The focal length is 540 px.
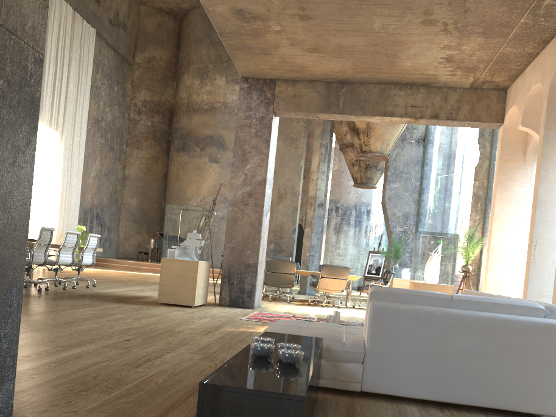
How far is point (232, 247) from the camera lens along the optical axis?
898cm

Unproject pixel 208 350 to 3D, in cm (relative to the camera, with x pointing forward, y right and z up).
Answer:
(451, -60, -122)

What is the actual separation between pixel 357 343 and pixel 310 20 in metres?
4.80

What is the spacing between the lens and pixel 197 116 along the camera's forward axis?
23.6m

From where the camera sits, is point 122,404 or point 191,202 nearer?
point 122,404

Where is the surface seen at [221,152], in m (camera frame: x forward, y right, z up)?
(23.18, -2.39, 2.36)

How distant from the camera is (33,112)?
2.42 metres

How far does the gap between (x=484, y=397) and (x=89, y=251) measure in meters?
8.44

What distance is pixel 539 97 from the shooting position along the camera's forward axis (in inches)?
299

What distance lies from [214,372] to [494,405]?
2.08m

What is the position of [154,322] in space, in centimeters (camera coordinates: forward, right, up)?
(597, -141, -129)

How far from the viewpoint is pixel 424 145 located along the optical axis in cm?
1518

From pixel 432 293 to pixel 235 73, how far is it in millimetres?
21191

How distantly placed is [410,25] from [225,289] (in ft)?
15.8

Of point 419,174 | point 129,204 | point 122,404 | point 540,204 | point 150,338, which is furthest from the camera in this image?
point 129,204

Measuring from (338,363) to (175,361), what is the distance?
4.25ft

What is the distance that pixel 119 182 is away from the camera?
76.6ft

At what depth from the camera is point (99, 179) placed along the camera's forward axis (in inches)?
847

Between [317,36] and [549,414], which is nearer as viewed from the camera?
[549,414]

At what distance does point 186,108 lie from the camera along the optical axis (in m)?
24.0

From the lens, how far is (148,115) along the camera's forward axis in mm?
24488

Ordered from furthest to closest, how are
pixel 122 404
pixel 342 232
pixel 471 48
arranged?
pixel 342 232
pixel 471 48
pixel 122 404

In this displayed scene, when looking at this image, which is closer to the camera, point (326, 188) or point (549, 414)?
point (549, 414)
